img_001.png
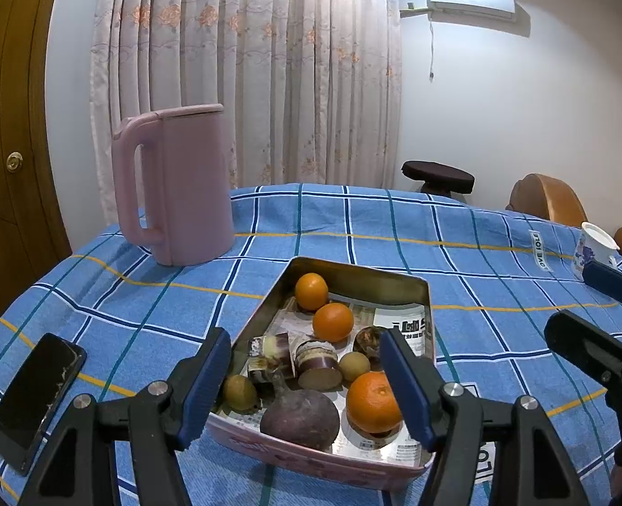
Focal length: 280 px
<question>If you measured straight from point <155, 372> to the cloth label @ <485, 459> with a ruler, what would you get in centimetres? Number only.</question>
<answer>28.0</answer>
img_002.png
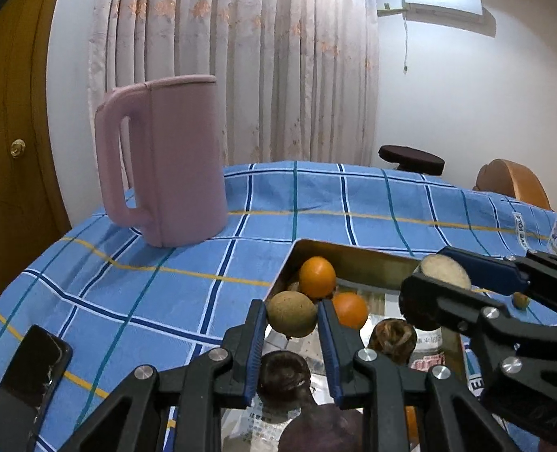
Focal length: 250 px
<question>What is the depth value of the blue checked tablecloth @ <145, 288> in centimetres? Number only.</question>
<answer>23.2</answer>
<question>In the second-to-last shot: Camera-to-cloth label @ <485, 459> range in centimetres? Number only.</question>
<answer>13.5</answer>
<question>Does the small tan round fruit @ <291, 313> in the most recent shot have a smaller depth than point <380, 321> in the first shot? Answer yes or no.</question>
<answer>Yes.</answer>
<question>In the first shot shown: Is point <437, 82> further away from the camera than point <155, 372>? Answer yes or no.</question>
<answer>Yes.</answer>
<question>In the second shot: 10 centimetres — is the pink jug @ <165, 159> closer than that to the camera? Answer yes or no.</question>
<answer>No.</answer>
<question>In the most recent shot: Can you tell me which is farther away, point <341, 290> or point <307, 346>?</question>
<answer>point <341, 290></answer>
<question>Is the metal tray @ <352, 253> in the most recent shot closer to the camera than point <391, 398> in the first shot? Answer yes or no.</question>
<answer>No.</answer>
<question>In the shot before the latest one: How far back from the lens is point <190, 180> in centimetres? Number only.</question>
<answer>32.3</answer>
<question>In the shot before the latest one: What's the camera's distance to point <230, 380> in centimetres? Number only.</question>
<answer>18.3</answer>
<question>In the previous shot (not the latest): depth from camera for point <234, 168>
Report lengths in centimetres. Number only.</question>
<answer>117.8</answer>
